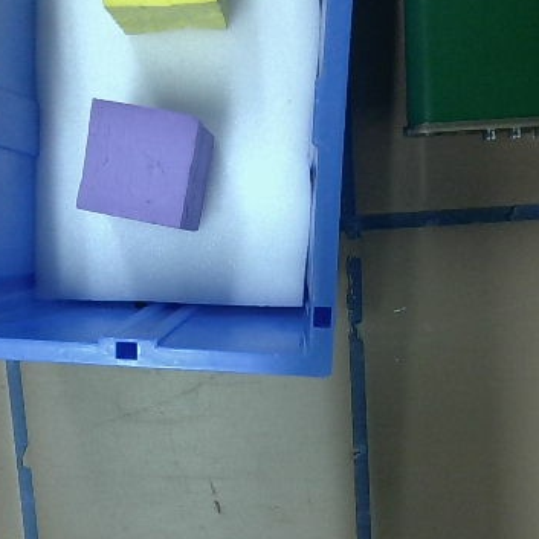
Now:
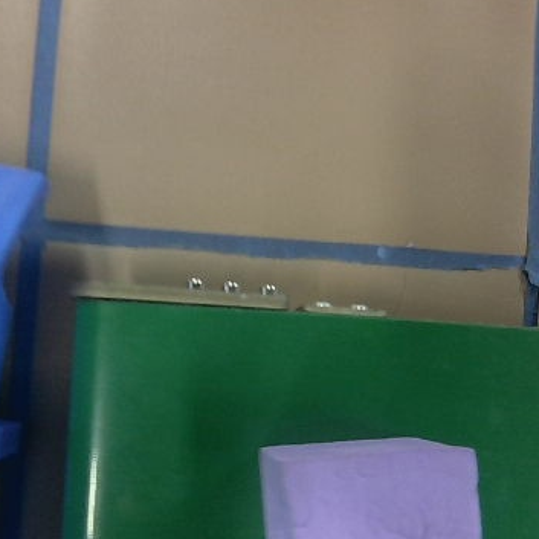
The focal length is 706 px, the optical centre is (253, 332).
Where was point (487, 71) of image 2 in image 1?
out of view
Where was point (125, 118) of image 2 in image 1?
out of view
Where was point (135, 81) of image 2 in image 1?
out of view
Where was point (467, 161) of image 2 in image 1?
out of view
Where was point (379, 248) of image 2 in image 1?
out of view
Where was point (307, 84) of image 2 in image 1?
out of view
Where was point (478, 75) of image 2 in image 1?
out of view
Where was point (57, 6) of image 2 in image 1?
out of view
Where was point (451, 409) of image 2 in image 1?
out of view
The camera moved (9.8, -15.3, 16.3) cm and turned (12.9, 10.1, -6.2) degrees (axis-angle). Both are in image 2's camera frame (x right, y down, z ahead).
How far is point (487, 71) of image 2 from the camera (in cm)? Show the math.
In image 1: out of view, so can't triangulate
Depth by eye ≈ 35.2 cm
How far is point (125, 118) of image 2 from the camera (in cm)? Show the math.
In image 1: out of view, so can't triangulate
Depth by eye ≈ 33.4 cm
